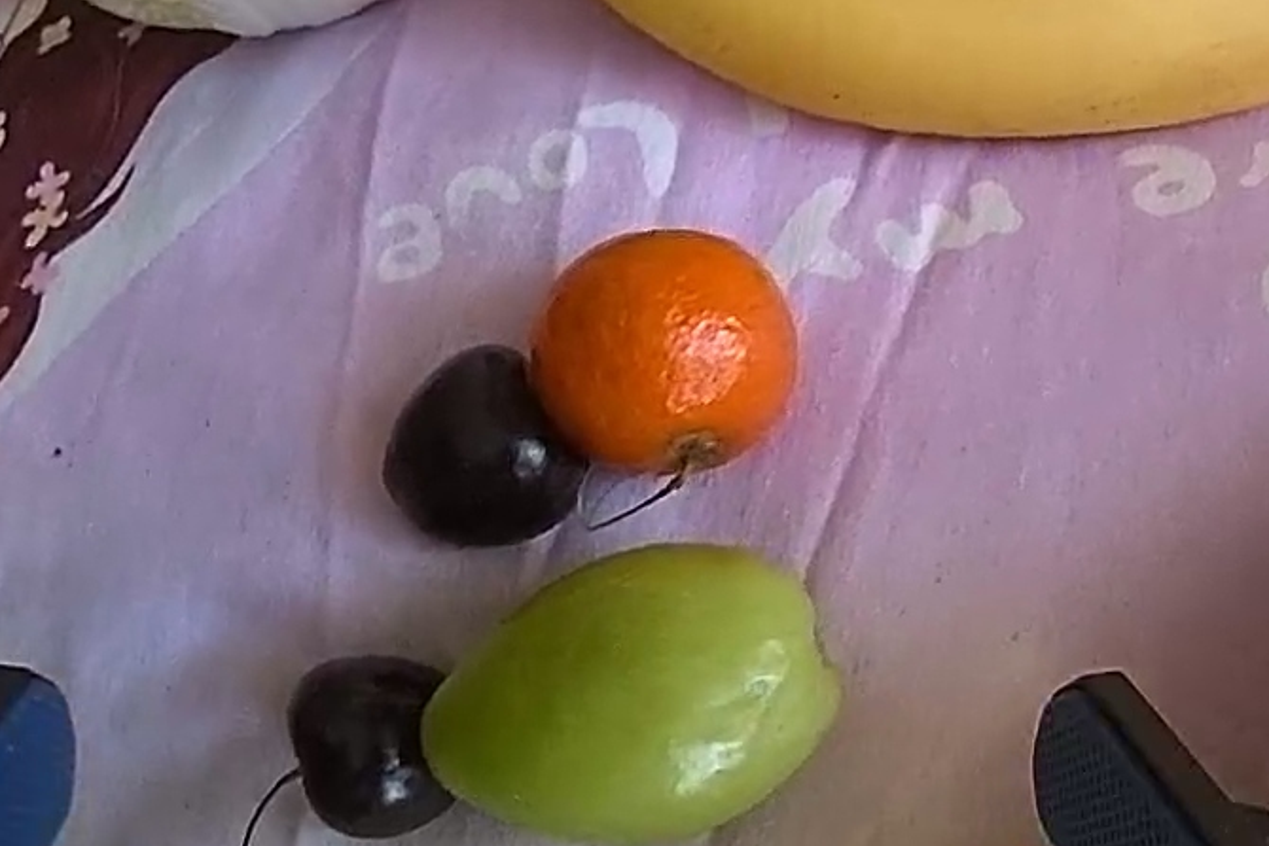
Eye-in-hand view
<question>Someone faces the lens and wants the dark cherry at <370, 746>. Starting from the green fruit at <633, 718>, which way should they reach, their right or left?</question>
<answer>right</answer>
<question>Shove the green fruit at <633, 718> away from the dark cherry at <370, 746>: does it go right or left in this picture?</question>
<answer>right</answer>
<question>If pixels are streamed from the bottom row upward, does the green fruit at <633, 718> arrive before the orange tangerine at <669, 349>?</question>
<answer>yes</answer>
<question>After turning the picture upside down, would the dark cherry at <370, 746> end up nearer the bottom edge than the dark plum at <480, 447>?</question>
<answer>no</answer>
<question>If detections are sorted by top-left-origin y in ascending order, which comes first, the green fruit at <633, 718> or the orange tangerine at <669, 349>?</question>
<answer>the orange tangerine</answer>
